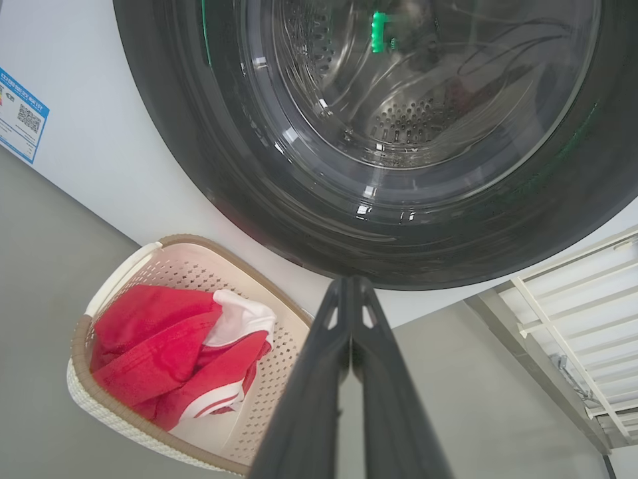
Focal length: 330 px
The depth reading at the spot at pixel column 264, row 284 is 50.4 centimetres.
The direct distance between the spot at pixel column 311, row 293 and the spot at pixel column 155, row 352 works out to 21.6 centimetres.
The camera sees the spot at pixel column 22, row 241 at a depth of 42.7 centimetres.
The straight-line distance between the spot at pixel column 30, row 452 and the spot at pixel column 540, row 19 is 67.1 centimetres.
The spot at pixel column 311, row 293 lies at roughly 49.6 centimetres from the camera.
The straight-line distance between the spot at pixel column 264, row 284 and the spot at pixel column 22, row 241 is 30.7 centimetres.
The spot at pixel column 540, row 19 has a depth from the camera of 27.7 centimetres.
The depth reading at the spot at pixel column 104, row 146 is 41.1 centimetres.
